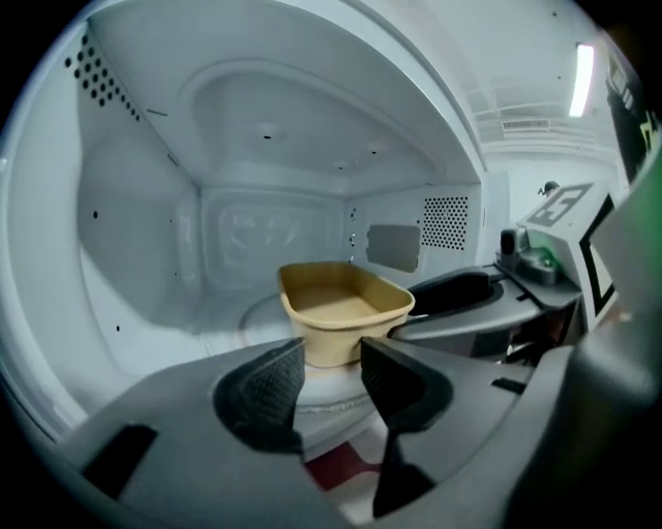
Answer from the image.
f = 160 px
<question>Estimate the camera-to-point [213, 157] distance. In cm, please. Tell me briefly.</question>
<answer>It's 12.1 cm away.</answer>
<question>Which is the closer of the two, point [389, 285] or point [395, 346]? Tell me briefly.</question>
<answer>Point [395, 346] sits closer.</answer>
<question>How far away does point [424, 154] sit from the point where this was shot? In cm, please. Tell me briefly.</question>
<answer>The camera is 10.9 cm from point [424, 154].</answer>
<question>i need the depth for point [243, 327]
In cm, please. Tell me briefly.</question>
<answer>Roughly 15.7 cm.</answer>
